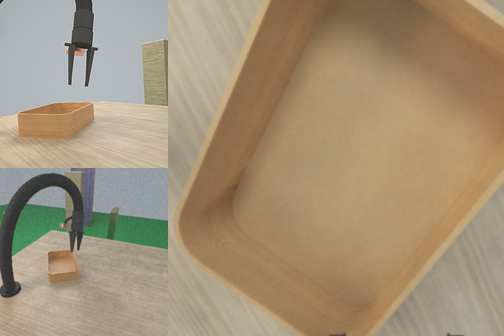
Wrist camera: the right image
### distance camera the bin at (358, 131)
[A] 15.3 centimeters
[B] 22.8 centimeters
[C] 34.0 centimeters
[B]

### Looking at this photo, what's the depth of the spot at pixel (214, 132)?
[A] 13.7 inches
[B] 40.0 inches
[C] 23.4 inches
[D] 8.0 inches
[D]

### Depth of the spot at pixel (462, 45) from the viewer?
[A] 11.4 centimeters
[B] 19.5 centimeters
[B]

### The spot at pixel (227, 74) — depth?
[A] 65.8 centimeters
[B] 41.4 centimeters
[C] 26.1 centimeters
[C]

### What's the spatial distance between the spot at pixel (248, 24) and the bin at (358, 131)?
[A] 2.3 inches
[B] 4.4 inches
[B]

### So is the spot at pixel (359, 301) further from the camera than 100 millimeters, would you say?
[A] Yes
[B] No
[A]

